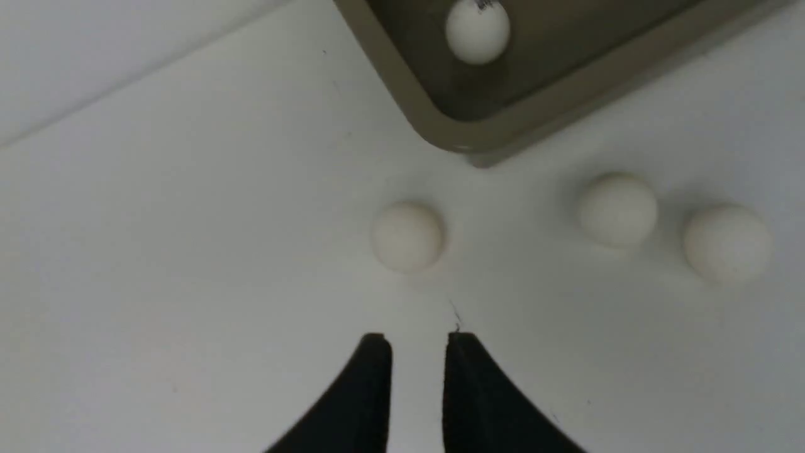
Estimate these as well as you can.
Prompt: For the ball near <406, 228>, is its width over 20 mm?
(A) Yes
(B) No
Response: (A)

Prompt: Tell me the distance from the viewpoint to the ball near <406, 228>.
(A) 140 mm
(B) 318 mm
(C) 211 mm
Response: (B)

